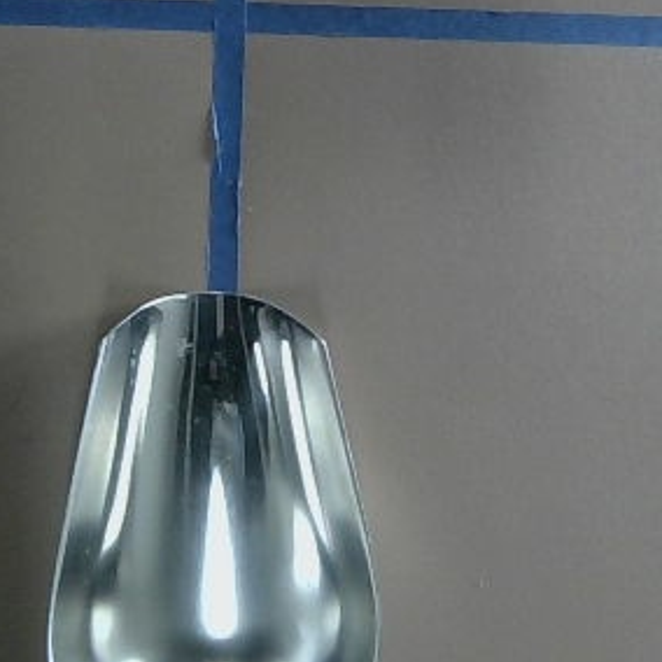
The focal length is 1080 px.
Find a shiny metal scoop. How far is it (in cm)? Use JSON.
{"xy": [215, 614], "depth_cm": 32.5}
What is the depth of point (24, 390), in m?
0.345
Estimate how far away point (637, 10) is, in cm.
35.3
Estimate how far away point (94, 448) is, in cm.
32.8
